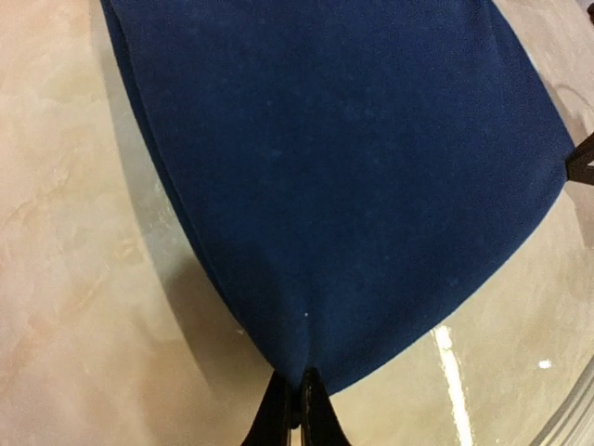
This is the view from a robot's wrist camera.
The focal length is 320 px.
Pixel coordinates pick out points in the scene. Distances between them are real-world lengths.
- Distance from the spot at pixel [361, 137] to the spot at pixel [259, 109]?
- ~0.044 m
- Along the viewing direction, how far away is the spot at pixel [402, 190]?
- ~0.131 m
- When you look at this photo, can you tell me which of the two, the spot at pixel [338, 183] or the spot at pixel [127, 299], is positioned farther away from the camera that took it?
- the spot at pixel [338, 183]
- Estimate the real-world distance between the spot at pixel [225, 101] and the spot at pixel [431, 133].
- ~0.097 m
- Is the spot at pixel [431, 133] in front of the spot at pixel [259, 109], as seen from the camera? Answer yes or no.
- no
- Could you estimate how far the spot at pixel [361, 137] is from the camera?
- ~0.127 m
